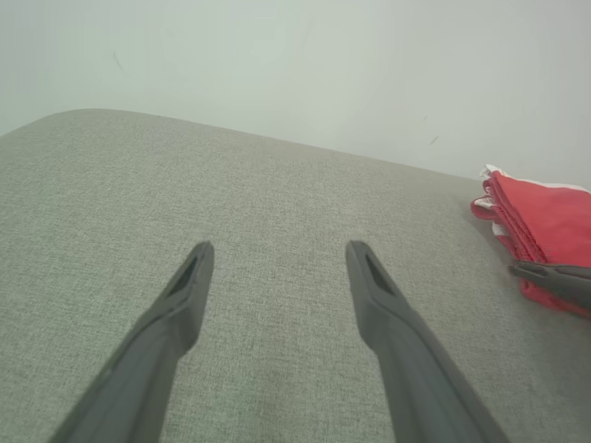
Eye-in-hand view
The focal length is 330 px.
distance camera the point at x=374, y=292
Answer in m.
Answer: 0.088 m
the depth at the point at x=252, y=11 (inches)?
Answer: 21.0 in
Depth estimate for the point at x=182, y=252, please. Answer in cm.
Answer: 23.8 cm
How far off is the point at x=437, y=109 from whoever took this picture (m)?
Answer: 0.609 m
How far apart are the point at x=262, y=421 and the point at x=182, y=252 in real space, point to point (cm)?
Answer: 12.9 cm
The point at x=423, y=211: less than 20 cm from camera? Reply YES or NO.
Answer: NO
